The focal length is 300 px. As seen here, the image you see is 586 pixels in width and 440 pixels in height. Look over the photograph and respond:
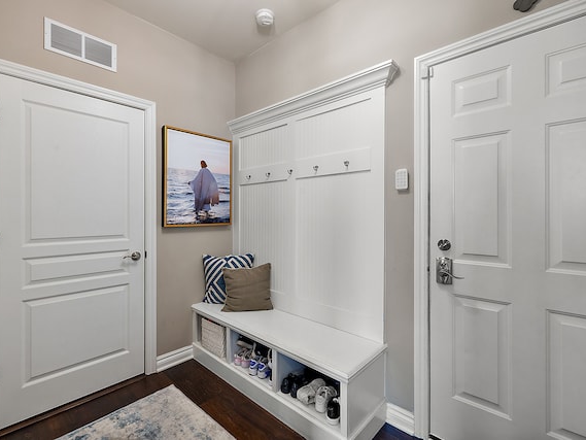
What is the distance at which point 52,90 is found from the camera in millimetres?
1805

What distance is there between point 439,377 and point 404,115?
1466 mm

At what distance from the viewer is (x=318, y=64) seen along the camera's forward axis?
2.18m

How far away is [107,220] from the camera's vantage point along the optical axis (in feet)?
6.70

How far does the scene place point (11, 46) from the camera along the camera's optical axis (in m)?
1.67

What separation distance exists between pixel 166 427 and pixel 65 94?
79.8 inches

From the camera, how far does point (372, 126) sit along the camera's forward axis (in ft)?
6.12

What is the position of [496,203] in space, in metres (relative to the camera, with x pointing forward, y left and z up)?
(1.48, -0.99, 0.08)

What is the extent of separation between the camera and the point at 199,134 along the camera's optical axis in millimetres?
2527

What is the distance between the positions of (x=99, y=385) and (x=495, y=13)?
3.18m

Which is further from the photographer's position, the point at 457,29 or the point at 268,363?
the point at 268,363

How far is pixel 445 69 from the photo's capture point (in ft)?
5.31

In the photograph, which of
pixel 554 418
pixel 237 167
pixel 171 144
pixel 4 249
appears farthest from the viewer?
pixel 237 167

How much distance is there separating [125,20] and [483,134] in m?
2.46

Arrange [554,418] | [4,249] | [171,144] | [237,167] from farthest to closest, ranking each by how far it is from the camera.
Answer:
1. [237,167]
2. [171,144]
3. [4,249]
4. [554,418]

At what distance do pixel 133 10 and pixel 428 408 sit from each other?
127 inches

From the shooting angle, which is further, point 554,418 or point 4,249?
point 4,249

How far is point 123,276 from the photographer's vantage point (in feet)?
7.00

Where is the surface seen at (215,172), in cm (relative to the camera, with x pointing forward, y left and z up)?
(264, 69, 42)

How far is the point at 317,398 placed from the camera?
5.50 ft

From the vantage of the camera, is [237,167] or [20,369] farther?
[237,167]

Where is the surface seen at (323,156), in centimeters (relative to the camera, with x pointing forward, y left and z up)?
(210, -21, 45)

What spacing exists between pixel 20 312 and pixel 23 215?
1.89ft
